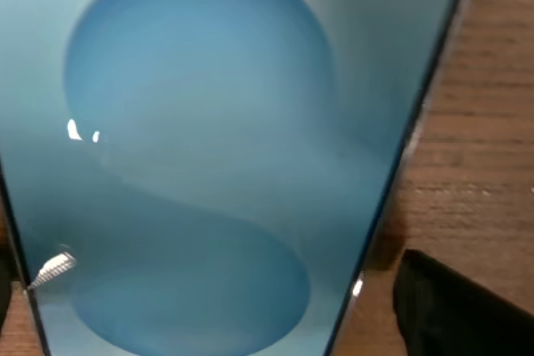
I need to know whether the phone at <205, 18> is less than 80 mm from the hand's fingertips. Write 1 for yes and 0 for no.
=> 1
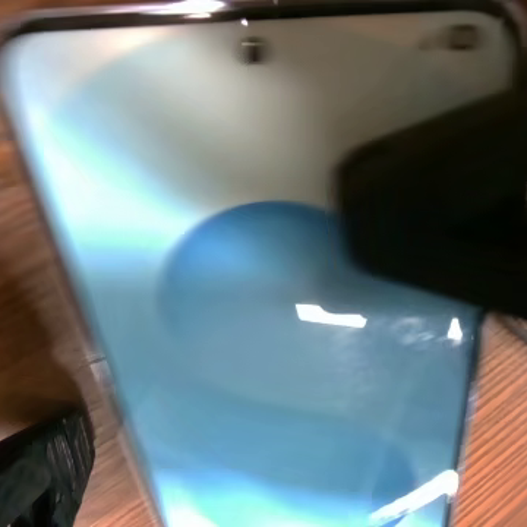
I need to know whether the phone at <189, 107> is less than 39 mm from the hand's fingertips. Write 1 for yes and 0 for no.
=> 0
